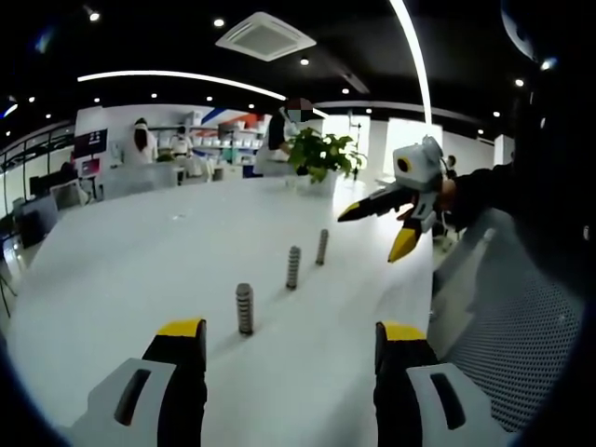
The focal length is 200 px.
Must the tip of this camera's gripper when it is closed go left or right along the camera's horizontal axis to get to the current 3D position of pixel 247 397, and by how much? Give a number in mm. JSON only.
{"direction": "left", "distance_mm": 41}

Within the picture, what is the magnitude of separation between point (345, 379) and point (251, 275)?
0.625ft

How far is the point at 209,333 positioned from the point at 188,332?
10.3cm

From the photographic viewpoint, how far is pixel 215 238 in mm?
379

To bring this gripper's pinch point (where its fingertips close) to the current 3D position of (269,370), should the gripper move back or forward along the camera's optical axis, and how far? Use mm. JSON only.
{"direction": "forward", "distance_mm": 22}

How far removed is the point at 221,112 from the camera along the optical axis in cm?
410.5

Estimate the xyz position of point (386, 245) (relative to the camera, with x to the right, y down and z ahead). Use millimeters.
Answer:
(204, 34, 414)

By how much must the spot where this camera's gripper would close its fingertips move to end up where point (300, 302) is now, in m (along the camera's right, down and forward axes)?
(0.002, 0.028, 0.113)

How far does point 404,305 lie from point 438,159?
0.216 metres

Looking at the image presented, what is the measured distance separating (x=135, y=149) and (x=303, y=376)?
2.353 m

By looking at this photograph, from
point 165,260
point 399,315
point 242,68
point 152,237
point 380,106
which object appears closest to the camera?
point 399,315

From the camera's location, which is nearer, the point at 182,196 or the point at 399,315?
the point at 399,315

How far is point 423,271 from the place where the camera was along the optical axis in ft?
1.014

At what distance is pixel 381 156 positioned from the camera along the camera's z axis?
4.028 meters

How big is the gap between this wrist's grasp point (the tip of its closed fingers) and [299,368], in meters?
0.066

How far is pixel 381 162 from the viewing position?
405.1cm

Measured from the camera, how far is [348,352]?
15.9cm

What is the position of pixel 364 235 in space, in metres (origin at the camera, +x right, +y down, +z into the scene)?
(0.170, 0.012, 0.470)

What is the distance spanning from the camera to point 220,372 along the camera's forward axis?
125 millimetres

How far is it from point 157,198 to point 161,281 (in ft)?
2.181

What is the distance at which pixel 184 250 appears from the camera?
12.45 inches

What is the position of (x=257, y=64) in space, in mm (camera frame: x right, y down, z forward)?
(-732, -3157, 2730)

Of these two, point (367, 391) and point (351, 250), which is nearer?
point (367, 391)

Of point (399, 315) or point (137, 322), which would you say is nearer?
point (137, 322)

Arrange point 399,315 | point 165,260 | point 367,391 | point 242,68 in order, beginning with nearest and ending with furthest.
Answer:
point 367,391
point 399,315
point 165,260
point 242,68

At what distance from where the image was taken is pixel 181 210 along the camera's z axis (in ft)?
1.797

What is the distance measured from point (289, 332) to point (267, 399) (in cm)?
7.8
